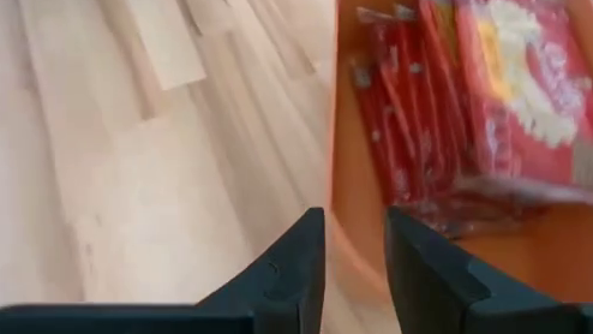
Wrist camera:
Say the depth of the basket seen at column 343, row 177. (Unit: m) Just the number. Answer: 0.310
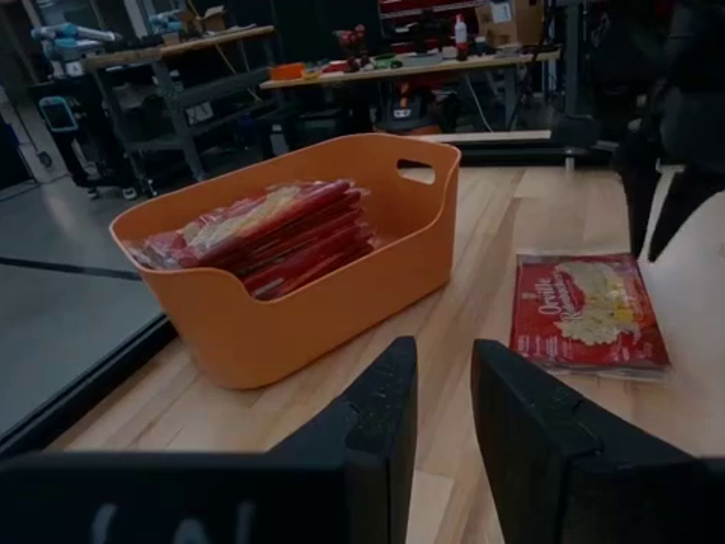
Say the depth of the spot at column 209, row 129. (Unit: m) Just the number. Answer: 3.409
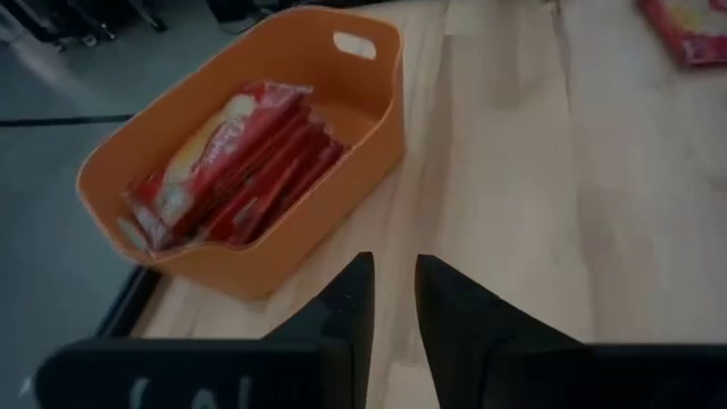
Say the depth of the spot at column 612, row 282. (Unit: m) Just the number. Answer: 0.261
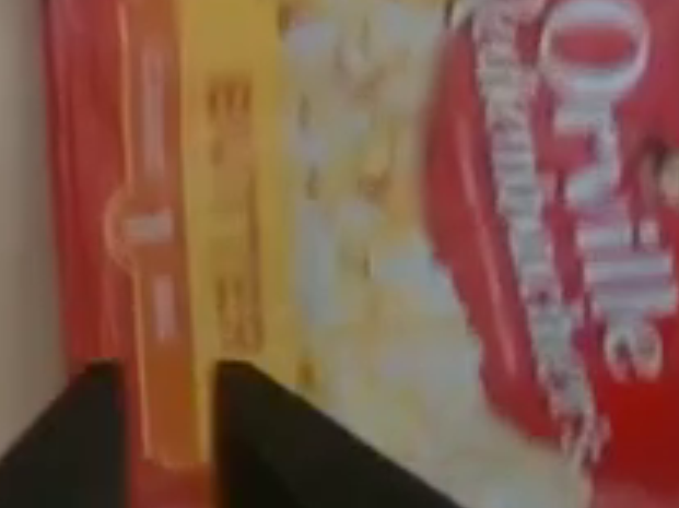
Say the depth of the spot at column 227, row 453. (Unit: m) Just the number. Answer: 0.094
